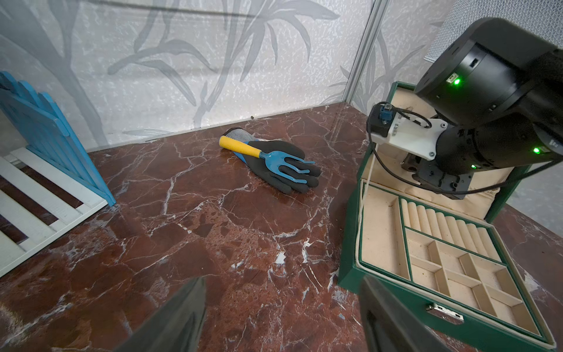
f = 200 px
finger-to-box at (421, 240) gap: 30.4 cm
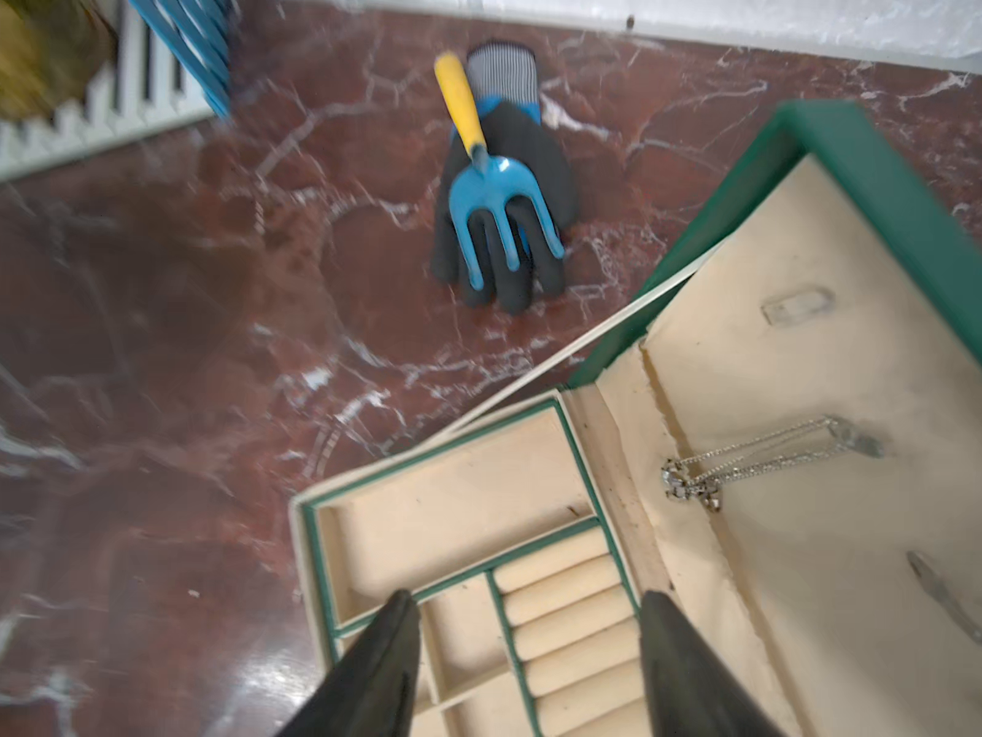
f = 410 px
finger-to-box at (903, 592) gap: 11.4 cm
